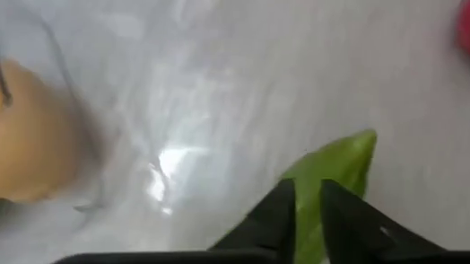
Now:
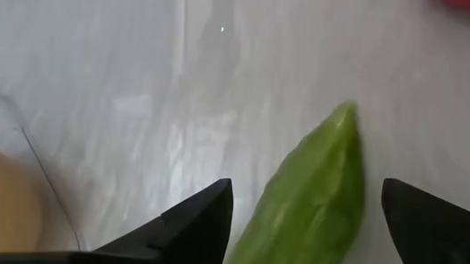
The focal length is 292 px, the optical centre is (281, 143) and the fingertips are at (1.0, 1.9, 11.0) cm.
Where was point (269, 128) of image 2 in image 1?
[287, 123]
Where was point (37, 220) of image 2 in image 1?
[75, 159]
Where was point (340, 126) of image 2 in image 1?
[359, 148]
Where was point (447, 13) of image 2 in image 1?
[463, 63]
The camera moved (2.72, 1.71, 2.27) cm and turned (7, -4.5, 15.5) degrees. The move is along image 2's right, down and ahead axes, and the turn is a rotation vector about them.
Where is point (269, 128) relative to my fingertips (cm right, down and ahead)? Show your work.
In image 1: (287, 123)
Lens distortion: small
With the camera's turn undone = (287, 123) rotated by (-7, 4.5, -15.5) degrees = (309, 154)
Parallax in x = 309 - 269 = 40 px
Pixels from centre = 309 - 281 = 28 px
Depth = (focal length · move right - pixels from centre · move ahead) / parallax = (292 · 2.72 - 28 · 2.27) / 40 = (794.24 - 63.56) / 40 = 730.68 / 40 = 18.3 cm
Right of the camera = (x - centre x) · depth / focal length = (269 - 281) · 18.3 / 292 = -0.8 cm
Down from the camera = (y - centre y) · depth / focal length = (128 - 143) · 18.3 / 292 = -0.9 cm
Offset = (right, down, depth) - fingertips = (-0.8, -0.9, 18.3) - (1.0, 1.9, 11.0) = (-1.8, -2.8, 7.3) cm
If I closed now, would that point be between the fingertips? no
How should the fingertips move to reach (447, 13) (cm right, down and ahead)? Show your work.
In image 1: (463, 63)
Lens distortion: small
With the camera's turn undone = (463, 63) rotated by (-7, 4.5, -15.5) degrees = (465, 48)
Parallax in y = 48 - 13 = 35 px
Pixels from centre = 48 - 143 = -95 px
Depth = (focal length · move down - pixels from centre · move ahead) / parallax = (292 · 1.71 - (-95) · 2.27) / 35 = (499.32 - (-215.65)) / 35 = 714.97 / 35 = 20.4 cm
Right of the camera ≈ 11.8 cm
Down from the camera ≈ -9.1 cm
Offset = (right, down, depth) - fingertips = (11.8, -9.1, 20.4) - (1.0, 1.9, 11.0) = (10.8, -11.0, 9.4) cm
If I closed now, would that point be between the fingertips? no
